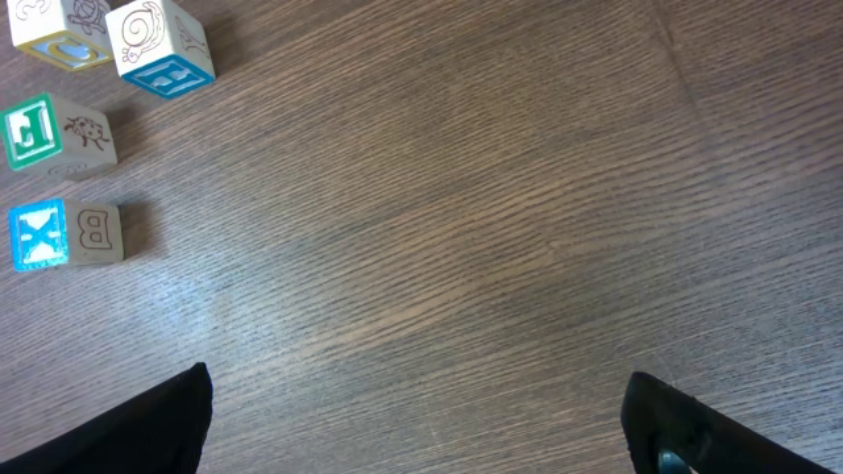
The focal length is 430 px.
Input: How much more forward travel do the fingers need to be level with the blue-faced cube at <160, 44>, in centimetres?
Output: Looks like 13.4 cm.
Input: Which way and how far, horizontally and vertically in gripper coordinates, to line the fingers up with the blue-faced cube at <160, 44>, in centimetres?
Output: The gripper should go 11.6 cm to the left and 7.0 cm up.
